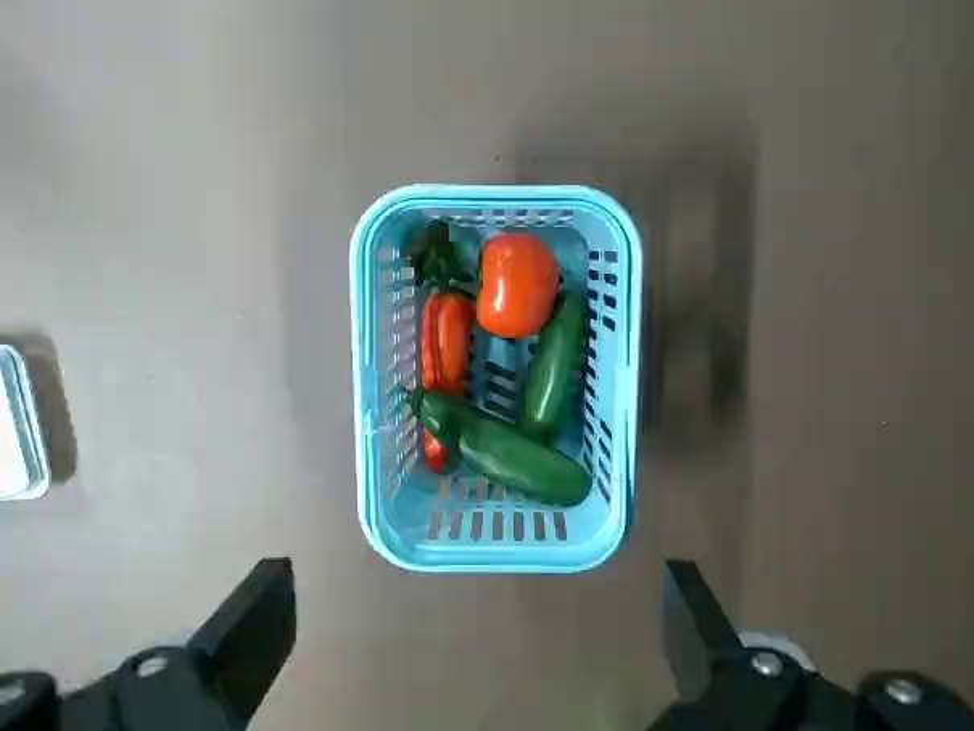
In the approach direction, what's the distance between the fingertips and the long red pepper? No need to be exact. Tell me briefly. Something like 0.39 m.
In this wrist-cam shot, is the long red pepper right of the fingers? no
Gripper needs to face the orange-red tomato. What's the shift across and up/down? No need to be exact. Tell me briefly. Move 0.01 m right and 0.06 m up.
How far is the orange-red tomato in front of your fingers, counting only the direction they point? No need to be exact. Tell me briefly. Around 0.35 m to go.
